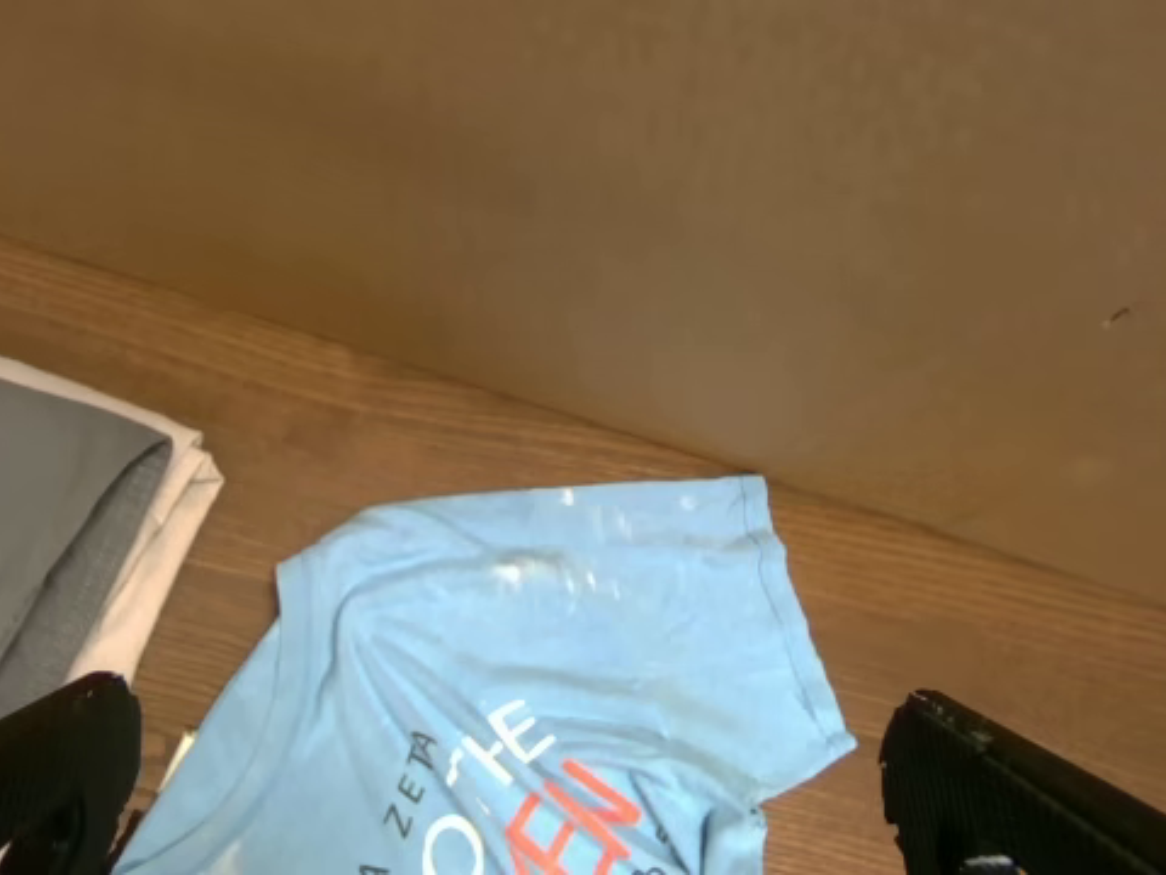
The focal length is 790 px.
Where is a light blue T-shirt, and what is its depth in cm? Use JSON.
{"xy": [528, 701], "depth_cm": 44.7}
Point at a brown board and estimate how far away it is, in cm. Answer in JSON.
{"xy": [858, 241], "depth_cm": 34.9}
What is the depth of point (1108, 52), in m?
0.25
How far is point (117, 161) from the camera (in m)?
0.40
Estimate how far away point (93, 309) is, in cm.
48.5
